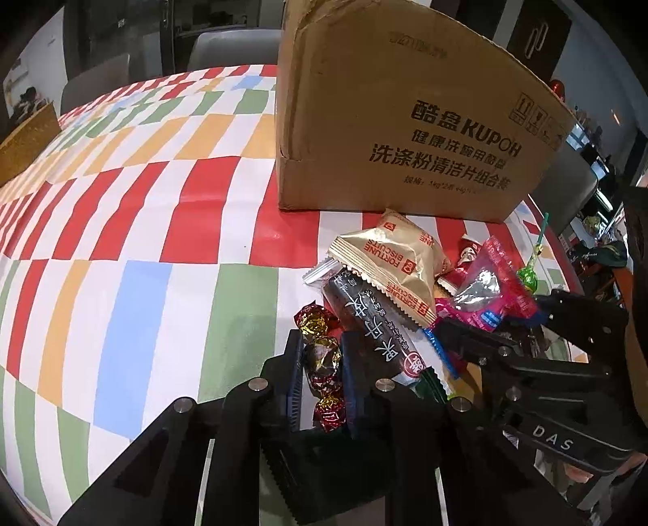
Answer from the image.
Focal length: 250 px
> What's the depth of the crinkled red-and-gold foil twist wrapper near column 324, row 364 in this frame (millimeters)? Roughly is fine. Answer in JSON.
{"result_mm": 110}
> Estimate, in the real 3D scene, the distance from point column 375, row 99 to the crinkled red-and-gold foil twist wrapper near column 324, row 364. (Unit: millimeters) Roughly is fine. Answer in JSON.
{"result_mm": 132}
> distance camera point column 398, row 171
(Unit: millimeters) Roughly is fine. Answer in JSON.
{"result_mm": 146}
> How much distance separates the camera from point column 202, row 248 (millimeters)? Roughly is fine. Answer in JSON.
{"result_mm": 147}
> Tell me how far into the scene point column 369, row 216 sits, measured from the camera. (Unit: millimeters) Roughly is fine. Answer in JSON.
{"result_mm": 181}
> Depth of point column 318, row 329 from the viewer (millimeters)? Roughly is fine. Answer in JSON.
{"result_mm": 124}
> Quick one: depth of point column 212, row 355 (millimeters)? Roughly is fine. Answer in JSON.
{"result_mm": 116}
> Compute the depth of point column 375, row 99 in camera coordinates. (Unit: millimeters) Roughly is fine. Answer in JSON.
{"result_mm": 101}
